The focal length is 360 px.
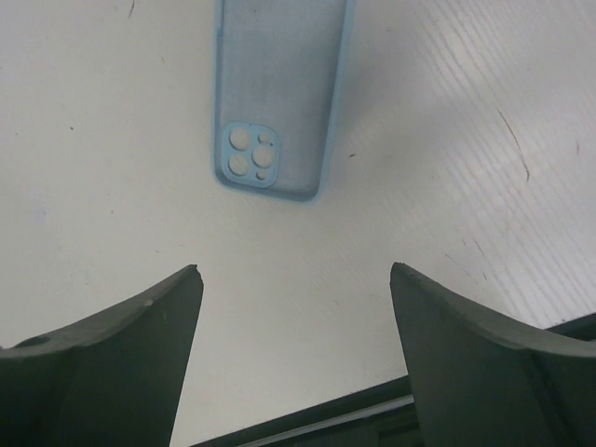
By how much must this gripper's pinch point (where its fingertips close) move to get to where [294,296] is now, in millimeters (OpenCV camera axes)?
(-2, 40, 157)

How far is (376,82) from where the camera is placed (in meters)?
0.224

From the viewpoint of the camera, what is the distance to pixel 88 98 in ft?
0.901

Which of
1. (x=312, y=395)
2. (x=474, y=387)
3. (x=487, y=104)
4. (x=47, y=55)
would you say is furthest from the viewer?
(x=312, y=395)

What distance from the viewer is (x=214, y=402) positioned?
389 millimetres

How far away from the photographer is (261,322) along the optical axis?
1.073 ft

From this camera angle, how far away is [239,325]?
0.334m

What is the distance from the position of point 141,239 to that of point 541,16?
32.2 cm

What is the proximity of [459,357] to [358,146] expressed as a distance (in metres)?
0.180

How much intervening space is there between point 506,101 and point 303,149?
0.415ft

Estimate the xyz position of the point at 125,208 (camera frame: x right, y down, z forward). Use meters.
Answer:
(-0.149, -0.017, 0.309)

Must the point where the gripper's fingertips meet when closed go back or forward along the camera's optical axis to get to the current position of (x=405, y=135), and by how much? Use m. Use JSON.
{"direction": "forward", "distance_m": 0.084}

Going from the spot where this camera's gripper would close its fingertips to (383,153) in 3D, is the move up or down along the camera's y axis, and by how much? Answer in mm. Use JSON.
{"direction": "up", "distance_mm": 68}

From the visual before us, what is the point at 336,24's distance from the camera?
21.3 centimetres

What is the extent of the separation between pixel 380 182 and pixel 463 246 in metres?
0.074

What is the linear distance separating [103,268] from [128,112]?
0.158 m

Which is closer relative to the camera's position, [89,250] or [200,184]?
[200,184]

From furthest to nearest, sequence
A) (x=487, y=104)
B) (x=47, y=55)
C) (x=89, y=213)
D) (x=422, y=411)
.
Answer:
(x=89, y=213), (x=47, y=55), (x=487, y=104), (x=422, y=411)

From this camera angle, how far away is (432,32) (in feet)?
0.678

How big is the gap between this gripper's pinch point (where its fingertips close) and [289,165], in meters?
0.123

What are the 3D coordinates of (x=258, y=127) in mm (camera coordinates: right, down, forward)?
(-28, -69, 247)

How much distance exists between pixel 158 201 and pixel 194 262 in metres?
0.059

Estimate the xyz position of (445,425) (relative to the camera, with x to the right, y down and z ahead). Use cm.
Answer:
(3.8, 5.1, 9.3)

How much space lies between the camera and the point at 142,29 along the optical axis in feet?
0.798

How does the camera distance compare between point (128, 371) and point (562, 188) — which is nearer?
point (128, 371)

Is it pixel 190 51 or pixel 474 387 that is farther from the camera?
pixel 190 51

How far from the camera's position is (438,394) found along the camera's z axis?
0.098m
